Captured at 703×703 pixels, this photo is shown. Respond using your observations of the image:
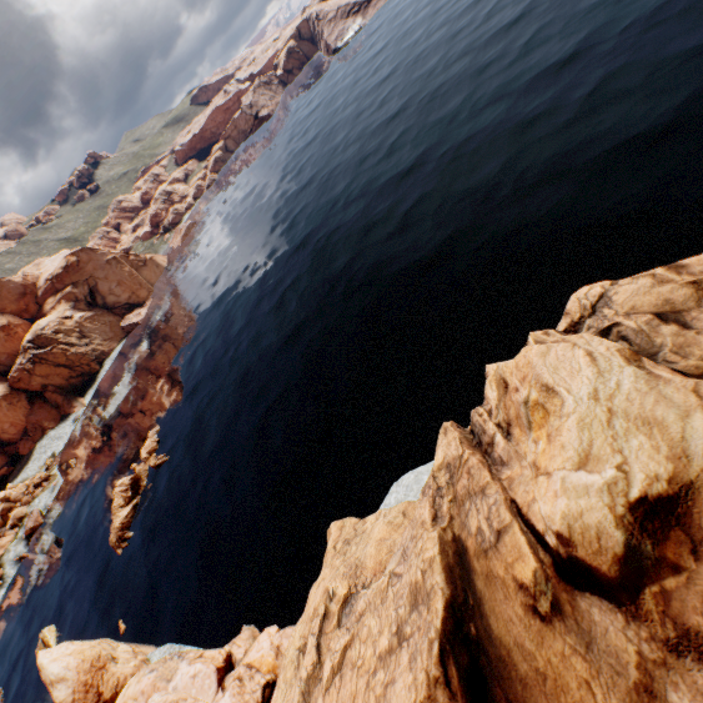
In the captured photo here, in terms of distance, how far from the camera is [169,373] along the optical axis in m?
67.1

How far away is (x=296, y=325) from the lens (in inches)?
1969

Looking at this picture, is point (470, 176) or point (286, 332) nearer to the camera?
point (470, 176)

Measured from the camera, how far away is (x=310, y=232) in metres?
62.7

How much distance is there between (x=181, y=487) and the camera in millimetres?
46003

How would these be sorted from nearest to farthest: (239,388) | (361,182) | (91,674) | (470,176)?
(91,674) → (470,176) → (239,388) → (361,182)

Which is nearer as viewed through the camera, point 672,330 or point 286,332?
point 672,330

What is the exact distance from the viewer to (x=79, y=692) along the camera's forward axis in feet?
92.1

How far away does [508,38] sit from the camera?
57.1 metres

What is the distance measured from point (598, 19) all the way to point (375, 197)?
1189 inches

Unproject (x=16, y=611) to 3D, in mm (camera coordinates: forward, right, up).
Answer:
(54387, -48022, -37166)

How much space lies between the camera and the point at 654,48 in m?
38.1

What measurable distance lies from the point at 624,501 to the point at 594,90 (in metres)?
45.7

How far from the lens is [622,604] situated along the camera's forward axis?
8.32 m

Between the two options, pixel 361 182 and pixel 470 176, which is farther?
pixel 361 182

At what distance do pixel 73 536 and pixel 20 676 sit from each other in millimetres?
16110

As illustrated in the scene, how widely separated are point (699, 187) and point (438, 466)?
27.3 m

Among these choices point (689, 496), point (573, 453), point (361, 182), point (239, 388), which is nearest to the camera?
point (689, 496)

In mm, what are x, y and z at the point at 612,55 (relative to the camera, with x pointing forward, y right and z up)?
(41186, 25601, 29210)

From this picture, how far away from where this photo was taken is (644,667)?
7788 mm

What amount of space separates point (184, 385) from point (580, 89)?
61.2 m

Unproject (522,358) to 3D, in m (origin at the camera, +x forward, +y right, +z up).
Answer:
(12.93, 5.37, -0.24)

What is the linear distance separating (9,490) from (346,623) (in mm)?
85265
